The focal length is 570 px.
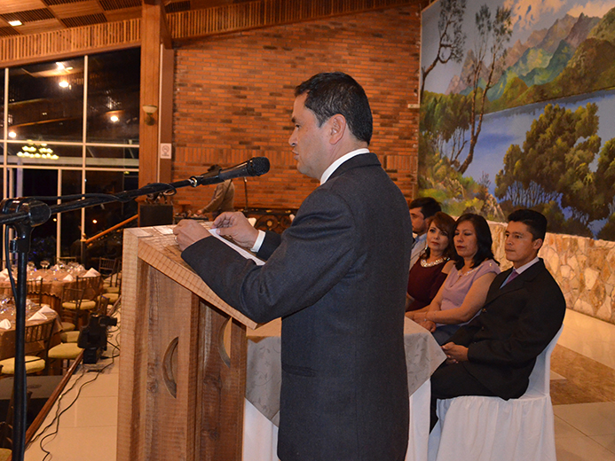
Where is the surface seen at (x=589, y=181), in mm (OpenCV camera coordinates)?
(3510, -613, 6893)

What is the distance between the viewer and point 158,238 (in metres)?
1.43

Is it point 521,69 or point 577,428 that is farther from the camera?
point 521,69

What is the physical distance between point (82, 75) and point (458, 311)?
10.4 meters

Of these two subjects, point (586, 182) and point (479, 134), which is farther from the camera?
point (479, 134)

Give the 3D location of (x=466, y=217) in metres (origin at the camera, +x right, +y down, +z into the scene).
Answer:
(0.97, -0.08, 3.44)

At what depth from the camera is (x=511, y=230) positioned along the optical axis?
2.96 m

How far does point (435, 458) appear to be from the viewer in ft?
9.24

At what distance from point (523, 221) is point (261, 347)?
158 cm

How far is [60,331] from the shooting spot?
582 centimetres

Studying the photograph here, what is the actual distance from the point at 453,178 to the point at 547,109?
2.85m

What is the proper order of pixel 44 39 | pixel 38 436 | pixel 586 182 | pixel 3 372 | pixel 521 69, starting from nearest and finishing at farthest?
1. pixel 38 436
2. pixel 3 372
3. pixel 586 182
4. pixel 521 69
5. pixel 44 39

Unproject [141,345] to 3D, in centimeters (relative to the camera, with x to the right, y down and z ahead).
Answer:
(-40, 28, 140)

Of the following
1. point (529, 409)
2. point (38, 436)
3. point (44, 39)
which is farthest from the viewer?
point (44, 39)

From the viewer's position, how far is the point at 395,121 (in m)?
11.7

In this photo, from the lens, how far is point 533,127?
8162 mm

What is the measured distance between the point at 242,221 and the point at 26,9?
10.2 meters

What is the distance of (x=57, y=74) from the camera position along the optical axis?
37.5 feet

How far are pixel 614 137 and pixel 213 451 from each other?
21.1 ft

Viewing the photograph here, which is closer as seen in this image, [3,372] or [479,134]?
[3,372]

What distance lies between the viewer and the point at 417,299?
4.01 meters

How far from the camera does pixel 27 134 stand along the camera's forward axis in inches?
456

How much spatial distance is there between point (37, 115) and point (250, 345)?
10898 millimetres
